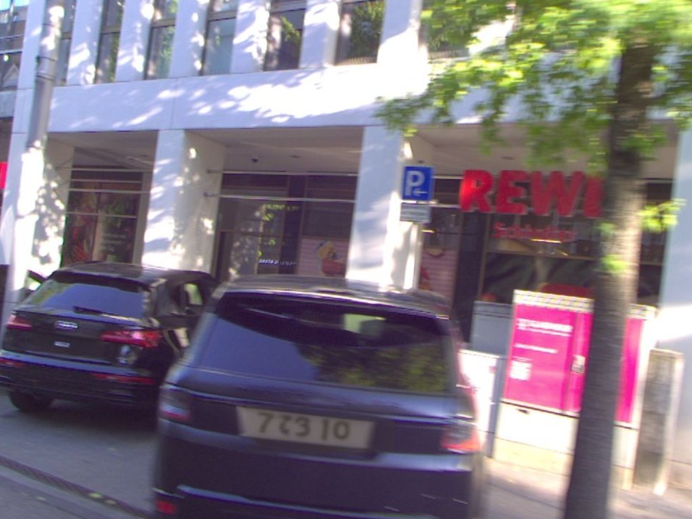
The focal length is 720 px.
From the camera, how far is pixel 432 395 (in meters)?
3.58

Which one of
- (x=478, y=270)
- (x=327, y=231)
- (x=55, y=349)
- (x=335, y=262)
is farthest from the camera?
(x=327, y=231)

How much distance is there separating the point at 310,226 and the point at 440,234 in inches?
146

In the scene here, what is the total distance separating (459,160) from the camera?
38.7 feet

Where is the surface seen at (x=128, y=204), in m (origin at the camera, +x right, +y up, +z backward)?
(-5.32, 1.29, -17.68)

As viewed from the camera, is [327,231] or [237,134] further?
[327,231]

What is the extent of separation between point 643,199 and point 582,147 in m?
1.19

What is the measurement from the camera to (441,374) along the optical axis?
3.71m

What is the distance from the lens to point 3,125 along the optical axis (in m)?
14.9

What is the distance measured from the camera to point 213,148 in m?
12.4

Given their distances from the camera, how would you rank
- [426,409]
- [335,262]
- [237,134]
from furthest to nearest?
[335,262] → [237,134] → [426,409]

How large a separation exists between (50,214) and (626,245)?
1244 centimetres

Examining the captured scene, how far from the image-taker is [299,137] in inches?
437

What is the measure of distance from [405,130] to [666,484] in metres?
4.60

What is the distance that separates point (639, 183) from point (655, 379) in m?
3.14

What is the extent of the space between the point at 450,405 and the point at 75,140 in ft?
40.0

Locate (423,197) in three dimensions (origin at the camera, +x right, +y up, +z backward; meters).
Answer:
(0.95, 0.72, -8.91)

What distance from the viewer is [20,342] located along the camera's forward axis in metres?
7.09

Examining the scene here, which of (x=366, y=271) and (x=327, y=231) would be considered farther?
(x=327, y=231)

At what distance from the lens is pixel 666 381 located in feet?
23.5

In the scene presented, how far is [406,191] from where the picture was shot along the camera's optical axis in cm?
901

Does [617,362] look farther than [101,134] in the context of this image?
No

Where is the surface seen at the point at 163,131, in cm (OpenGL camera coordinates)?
(-302, 202, -1201)
